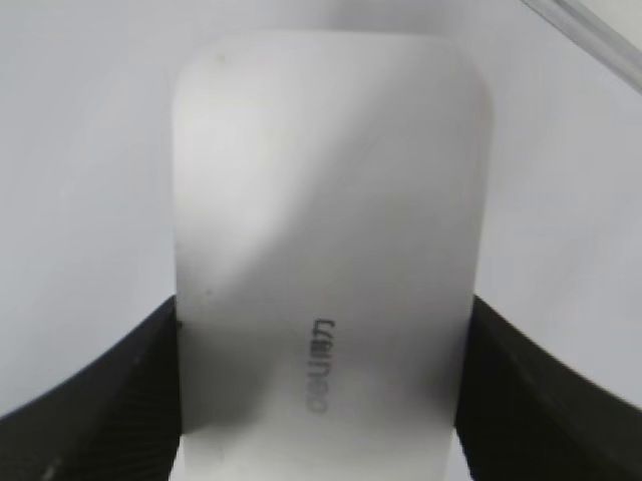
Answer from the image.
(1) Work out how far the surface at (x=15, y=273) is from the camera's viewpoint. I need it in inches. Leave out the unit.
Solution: 10.7
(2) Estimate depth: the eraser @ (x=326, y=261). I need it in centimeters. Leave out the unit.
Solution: 9.4
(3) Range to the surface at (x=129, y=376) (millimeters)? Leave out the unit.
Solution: 81
